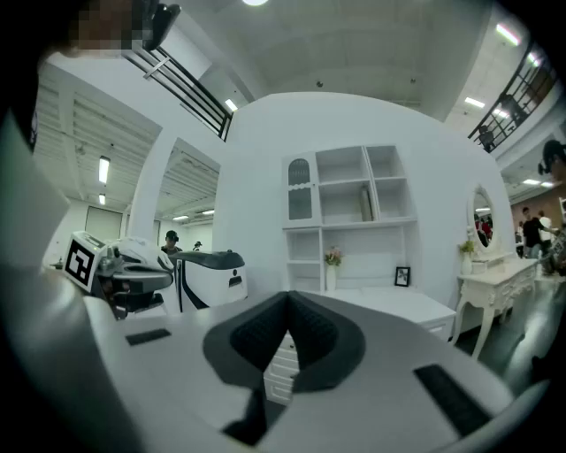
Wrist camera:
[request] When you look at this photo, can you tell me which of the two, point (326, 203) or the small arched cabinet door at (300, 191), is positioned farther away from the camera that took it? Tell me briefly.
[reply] Point (326, 203) sits farther back.
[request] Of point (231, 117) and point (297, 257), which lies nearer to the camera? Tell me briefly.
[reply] Point (297, 257) is nearer.
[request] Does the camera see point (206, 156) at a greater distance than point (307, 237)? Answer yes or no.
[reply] yes
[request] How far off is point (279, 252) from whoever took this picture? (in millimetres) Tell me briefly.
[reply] It's about 1275 millimetres away.
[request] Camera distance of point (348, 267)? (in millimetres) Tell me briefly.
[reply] 1033 millimetres, roughly.
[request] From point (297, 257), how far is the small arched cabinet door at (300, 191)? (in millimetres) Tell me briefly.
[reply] ~583 millimetres
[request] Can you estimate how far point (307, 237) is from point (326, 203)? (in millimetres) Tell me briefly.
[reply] Close to 355 millimetres.
